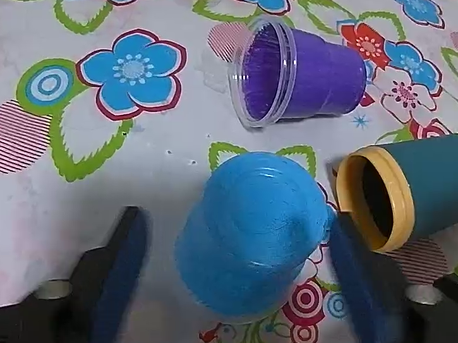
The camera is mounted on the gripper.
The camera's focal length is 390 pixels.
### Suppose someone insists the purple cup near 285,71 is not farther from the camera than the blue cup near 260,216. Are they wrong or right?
Wrong.

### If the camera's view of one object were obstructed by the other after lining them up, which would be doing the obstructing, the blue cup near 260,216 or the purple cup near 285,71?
The blue cup.

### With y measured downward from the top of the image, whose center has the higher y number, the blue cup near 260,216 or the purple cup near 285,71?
The blue cup.

